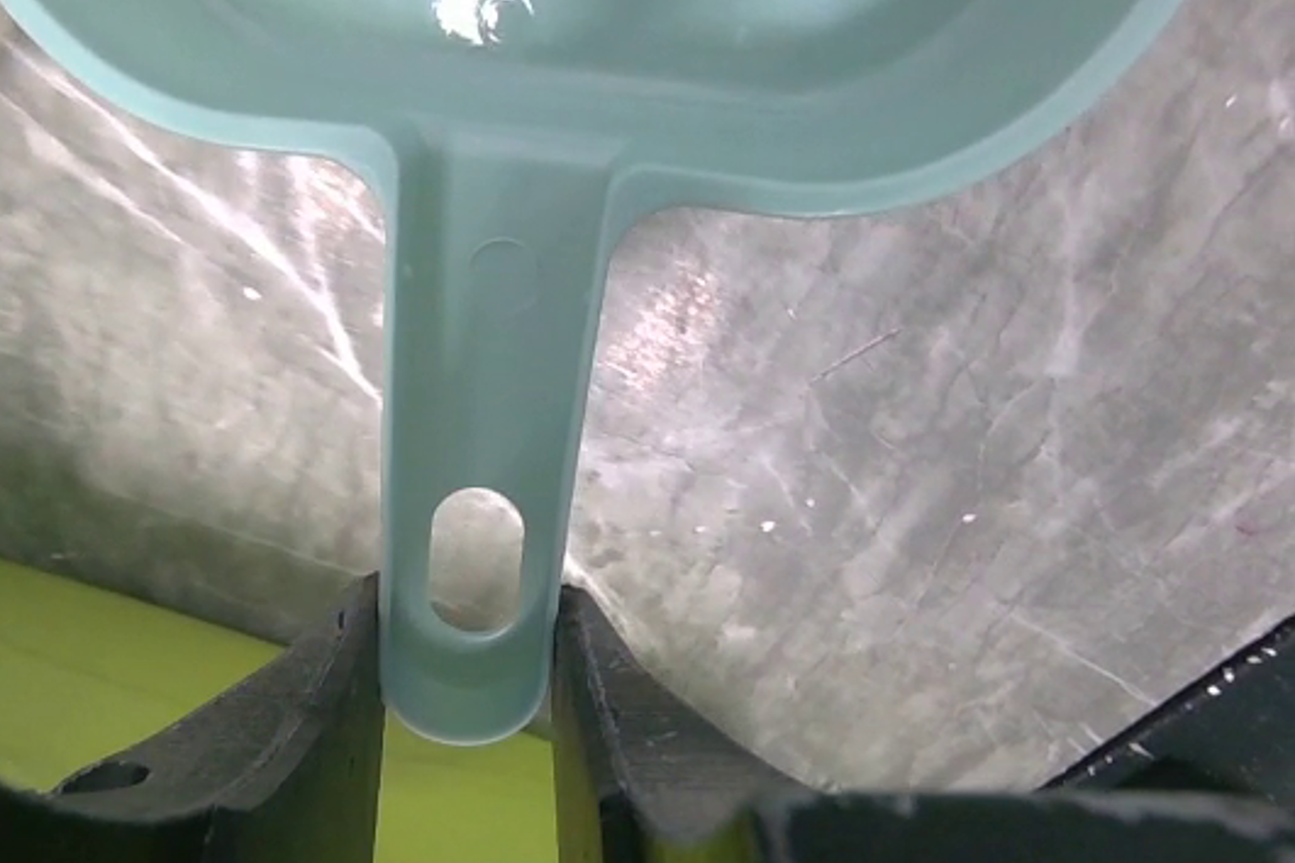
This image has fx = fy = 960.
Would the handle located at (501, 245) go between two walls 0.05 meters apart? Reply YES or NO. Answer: YES
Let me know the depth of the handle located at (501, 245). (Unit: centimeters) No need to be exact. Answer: Looks like 11 centimeters.
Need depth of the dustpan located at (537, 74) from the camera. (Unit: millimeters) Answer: That's 122 millimeters.
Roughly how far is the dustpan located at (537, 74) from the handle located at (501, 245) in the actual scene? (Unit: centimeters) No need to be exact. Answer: Straight line: 3 centimeters.
